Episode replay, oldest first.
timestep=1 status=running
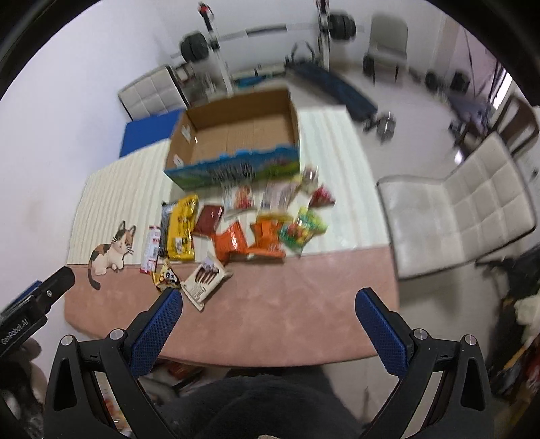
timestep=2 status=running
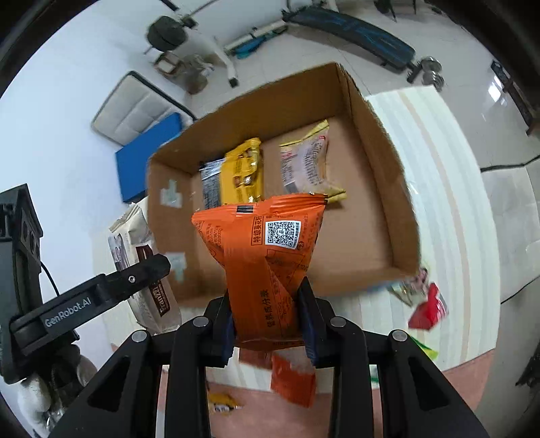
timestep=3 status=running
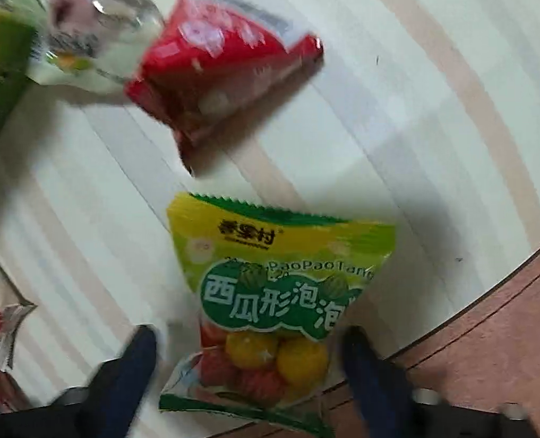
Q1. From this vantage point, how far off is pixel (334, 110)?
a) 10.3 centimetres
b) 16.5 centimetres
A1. a

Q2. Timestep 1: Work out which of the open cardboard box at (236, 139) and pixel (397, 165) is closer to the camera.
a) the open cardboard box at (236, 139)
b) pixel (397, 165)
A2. a

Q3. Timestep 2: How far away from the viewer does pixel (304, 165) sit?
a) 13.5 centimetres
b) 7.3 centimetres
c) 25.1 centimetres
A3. c

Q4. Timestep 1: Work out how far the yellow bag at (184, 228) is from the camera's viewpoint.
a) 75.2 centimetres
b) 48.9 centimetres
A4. b

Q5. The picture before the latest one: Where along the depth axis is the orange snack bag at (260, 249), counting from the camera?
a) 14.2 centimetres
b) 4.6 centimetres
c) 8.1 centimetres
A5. c

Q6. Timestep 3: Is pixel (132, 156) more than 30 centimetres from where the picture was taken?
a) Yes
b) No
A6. b

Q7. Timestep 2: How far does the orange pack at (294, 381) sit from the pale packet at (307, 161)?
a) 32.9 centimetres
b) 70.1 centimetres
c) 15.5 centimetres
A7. a

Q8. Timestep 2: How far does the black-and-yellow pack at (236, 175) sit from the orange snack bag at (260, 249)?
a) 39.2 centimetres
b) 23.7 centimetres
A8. b

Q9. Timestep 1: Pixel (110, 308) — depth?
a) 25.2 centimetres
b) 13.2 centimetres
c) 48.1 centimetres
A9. c

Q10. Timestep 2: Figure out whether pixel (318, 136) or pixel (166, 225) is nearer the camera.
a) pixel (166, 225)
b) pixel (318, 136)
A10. b

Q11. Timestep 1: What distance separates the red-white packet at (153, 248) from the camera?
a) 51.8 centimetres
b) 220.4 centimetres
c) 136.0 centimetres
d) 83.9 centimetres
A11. a

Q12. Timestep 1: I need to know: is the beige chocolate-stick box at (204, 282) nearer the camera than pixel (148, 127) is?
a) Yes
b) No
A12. a

